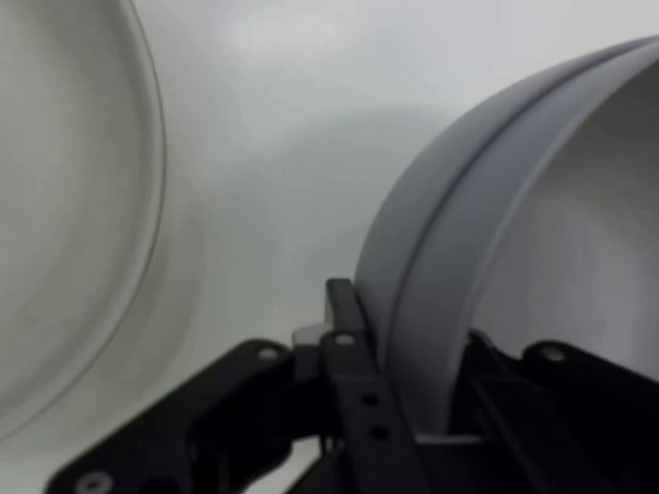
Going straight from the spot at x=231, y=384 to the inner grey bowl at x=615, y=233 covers 6.7 inches.
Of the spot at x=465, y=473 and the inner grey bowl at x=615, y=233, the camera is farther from the inner grey bowl at x=615, y=233.
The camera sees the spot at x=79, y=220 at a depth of 7.8 inches.
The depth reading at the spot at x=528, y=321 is 8.7 inches.
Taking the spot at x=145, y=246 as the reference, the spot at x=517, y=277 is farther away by 1.8 inches.
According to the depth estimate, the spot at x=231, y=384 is 4.2 inches from the camera.
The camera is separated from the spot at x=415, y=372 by 4.8 inches.
